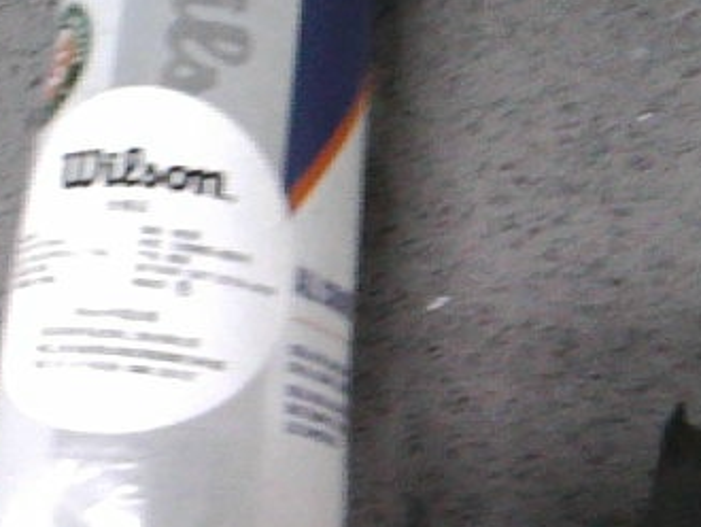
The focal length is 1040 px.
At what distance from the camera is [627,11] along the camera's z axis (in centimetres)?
27.7

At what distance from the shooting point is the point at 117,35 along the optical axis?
0.21 m

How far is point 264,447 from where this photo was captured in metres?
0.19

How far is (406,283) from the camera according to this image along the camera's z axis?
0.861ft

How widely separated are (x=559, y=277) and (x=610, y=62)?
0.196 ft

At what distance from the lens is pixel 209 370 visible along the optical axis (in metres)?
0.19

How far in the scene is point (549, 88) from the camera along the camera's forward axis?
27.3 centimetres

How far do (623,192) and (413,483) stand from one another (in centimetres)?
8.8

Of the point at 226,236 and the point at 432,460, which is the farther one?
the point at 432,460

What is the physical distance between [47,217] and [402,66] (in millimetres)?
117

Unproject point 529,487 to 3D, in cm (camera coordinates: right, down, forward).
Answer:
(4.1, 5.1, 24.2)

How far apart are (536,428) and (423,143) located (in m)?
0.08

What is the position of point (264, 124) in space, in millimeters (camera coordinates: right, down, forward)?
(-17, -28, 208)

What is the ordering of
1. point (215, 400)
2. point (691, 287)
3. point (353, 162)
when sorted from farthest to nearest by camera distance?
point (691, 287) > point (353, 162) > point (215, 400)

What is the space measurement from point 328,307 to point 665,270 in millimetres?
88

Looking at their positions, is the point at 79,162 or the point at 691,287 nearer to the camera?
the point at 79,162

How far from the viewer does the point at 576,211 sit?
0.856ft

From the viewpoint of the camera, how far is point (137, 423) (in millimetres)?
186

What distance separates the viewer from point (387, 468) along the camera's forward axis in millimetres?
249

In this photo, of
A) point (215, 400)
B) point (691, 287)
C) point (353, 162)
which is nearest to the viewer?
point (215, 400)

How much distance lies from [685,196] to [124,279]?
0.14 m

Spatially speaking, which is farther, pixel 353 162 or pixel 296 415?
pixel 353 162

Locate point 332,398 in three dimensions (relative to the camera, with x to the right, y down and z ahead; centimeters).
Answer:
(-0.4, 2.7, 21.2)
